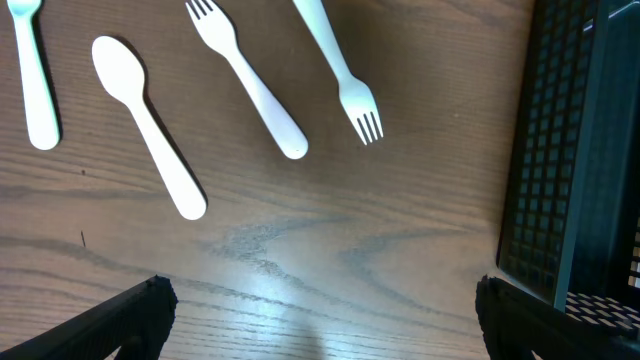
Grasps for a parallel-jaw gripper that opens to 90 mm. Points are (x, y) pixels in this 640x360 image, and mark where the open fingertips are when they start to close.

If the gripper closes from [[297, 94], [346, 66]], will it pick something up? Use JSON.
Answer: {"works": false, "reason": "misses"}

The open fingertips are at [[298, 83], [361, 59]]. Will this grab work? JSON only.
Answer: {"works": false, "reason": "misses"}

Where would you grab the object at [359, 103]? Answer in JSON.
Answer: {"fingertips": [[330, 113], [381, 91]]}

